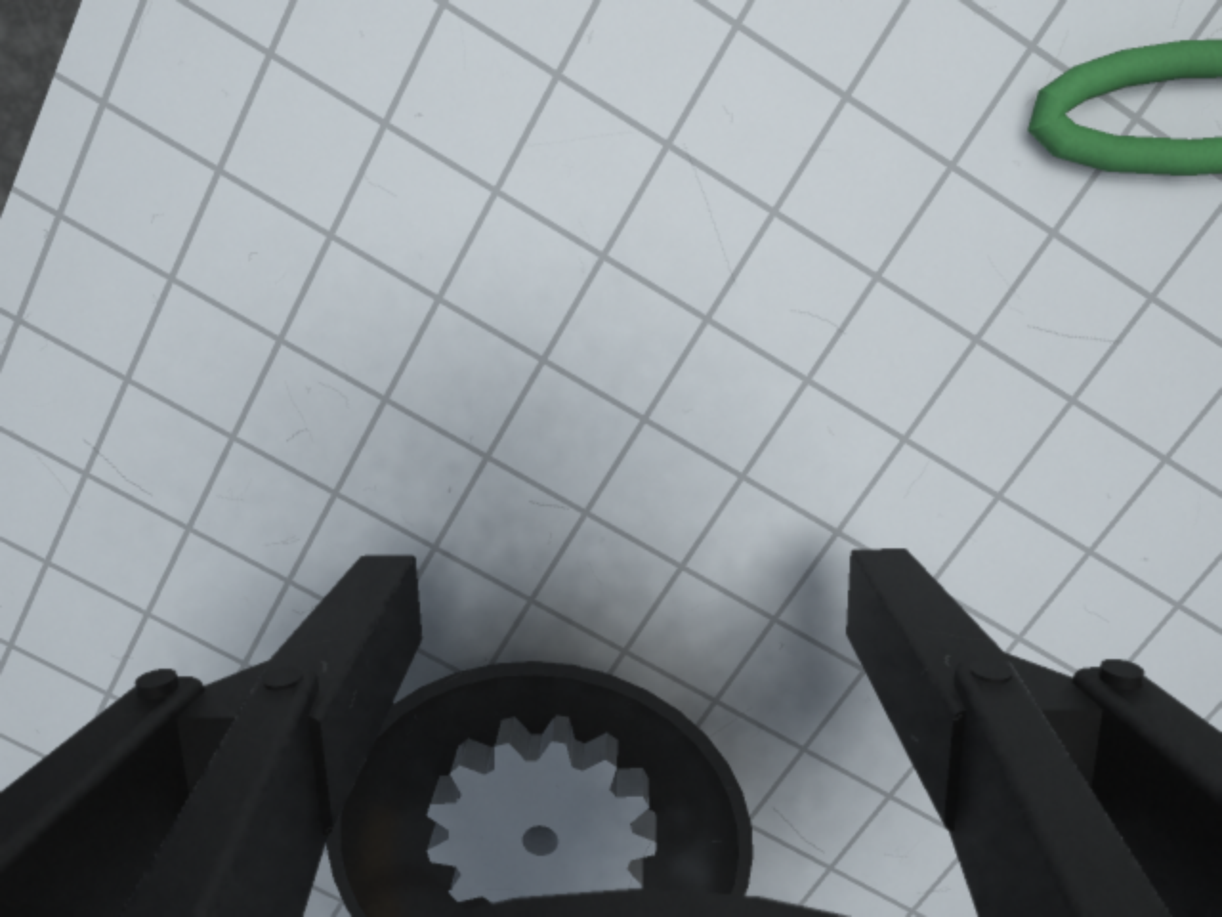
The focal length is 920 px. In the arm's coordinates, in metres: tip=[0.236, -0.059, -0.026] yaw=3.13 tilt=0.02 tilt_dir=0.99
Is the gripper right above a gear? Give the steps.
Gear: at (548, 795)
Spot straight below the gripper: (633, 516)
Offset right in the image ≈ -0.019 m
Offset up in the image ≈ -0.058 m
Image right, in the arm's axes = (cos(yaw), sin(yaw)) = (cos(3.13), sin(3.13)) = (-1.000, 0.012)
Image up, in the arm's axes = (-sin(yaw), cos(yaw)) = (-0.012, -1.000)
Move = offset right * image right + offset up * image up = -0.019 * (-1.000, 0.012) + (-0.058) * (-0.012, -1.000) = (0.020, 0.058) m
Target = tip + move = (0.236, -0.059) + (0.020, 0.058) = (0.256, -0.001) m
Distance to move = sqrt(0.020^2 + 0.058^2) = 0.061 m
Lined up (within 0.02 m)? 0.061 >= 0.02, so no
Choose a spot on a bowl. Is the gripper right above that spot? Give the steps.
Bowl: at (476, 711)
Spot straight below the gripper: (633, 516)
Offset right in the image ≈ -0.035 m
Offset up in the image ≈ -0.043 m
Image right, in the arm's axes = (cos(yaw), sin(yaw)) = (cos(3.13), sin(3.13)) = (-1.000, 0.012)
Image up, in the arm's axes = (-sin(yaw), cos(yaw)) = (-0.012, -1.000)
Move = offset right * image right + offset up * image up = -0.035 * (-1.000, 0.012) + (-0.043) * (-0.012, -1.000) = (0.036, 0.043) m
Target = tip + move = (0.236, -0.059) + (0.036, 0.043) = (0.272, -0.016) m
Distance to move = sqrt(0.036^2 + 0.043^2) = 0.056 m
Lined up (within 0.02 m)? 0.056 >= 0.02, so no
